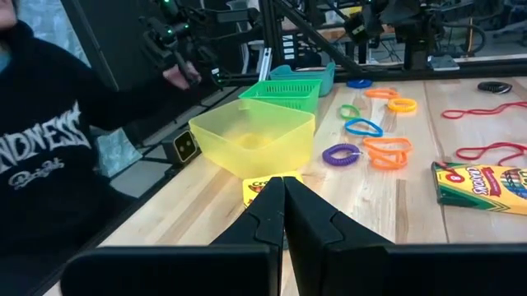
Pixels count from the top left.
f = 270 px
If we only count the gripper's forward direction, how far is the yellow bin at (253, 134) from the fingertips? 15.3 in
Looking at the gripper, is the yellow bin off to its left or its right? left
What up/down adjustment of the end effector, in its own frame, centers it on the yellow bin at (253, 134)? down 3.9 in
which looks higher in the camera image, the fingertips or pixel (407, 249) the fingertips
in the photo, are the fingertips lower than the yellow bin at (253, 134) yes
